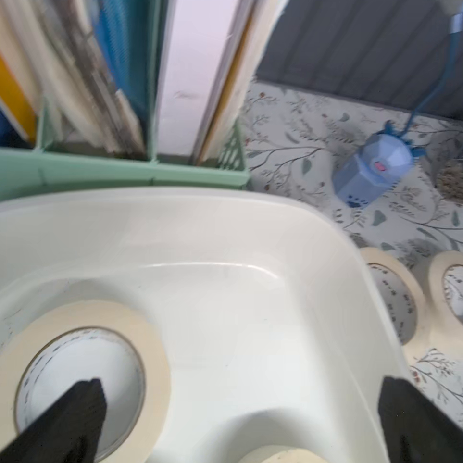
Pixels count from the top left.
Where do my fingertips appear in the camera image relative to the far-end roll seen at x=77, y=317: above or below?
below
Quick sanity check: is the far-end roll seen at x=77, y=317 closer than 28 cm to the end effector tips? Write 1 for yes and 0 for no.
1
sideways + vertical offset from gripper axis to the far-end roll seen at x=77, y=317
left by 11.8 cm, then down by 8.4 cm
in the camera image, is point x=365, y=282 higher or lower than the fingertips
higher
